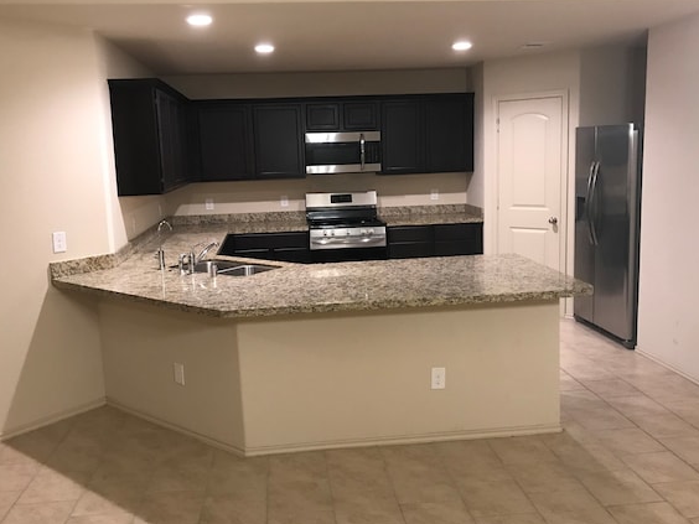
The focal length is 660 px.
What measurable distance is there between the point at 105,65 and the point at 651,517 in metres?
3.88

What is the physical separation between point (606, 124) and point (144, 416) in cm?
432

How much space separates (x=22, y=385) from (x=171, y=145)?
2.01 m

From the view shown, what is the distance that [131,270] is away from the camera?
13.4 ft

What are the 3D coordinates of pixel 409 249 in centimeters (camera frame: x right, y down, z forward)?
(57, -12, 633)

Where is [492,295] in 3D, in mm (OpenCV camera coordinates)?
(693, 162, 3221)

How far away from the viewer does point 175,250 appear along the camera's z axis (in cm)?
493

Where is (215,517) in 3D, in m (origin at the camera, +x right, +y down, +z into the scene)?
(-0.58, 1.10, 2.89)

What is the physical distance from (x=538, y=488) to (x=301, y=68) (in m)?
4.35

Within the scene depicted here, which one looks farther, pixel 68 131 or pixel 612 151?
pixel 612 151

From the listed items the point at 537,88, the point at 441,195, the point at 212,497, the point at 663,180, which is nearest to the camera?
the point at 212,497

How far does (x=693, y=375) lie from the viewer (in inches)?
171

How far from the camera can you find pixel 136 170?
4.33 meters

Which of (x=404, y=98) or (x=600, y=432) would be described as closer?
(x=600, y=432)

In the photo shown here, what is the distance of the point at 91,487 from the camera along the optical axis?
321 cm

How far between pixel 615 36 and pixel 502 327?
104 inches

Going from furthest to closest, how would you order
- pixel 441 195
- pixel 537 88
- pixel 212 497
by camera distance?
pixel 441 195, pixel 537 88, pixel 212 497

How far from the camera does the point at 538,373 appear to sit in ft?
11.7

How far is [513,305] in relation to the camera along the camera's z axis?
347cm

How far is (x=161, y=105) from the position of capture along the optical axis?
15.0 ft

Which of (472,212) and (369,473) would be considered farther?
(472,212)

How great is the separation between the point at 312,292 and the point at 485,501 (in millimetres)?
1246

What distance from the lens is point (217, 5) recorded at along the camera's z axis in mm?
3452
